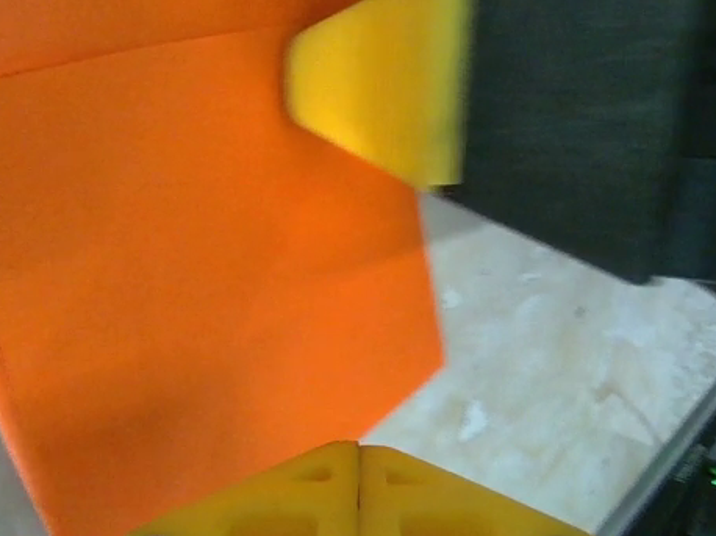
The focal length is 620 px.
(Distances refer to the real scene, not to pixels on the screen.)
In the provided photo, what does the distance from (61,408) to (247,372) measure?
3.5 cm

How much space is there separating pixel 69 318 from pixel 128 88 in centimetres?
3.6

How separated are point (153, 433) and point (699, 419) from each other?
0.373 metres

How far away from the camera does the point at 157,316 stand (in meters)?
0.103

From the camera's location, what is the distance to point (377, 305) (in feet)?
0.469

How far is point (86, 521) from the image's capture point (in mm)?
100

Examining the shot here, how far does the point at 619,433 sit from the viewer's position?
0.921 feet

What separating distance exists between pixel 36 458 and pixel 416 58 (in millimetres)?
83

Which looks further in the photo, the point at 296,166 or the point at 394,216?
the point at 394,216

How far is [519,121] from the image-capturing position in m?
0.088

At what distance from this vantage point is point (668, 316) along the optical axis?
0.990 ft

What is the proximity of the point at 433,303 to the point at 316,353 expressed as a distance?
0.133 ft

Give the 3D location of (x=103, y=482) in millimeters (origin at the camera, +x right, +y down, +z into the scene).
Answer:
(-42, 35, 101)

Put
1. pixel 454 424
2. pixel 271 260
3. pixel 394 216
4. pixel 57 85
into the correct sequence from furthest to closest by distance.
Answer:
pixel 454 424
pixel 394 216
pixel 271 260
pixel 57 85

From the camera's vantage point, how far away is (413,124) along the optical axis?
0.092 m

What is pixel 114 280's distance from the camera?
0.097m

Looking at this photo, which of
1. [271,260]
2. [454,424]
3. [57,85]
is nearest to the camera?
[57,85]

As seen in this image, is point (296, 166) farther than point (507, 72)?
Yes

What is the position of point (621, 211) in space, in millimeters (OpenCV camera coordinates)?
(39, -8, 90)

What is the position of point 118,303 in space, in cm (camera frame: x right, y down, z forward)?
(-3.8, 0.6, 9.8)

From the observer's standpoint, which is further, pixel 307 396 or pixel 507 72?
pixel 307 396

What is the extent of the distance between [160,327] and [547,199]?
6.6 cm

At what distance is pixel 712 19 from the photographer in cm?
8.5
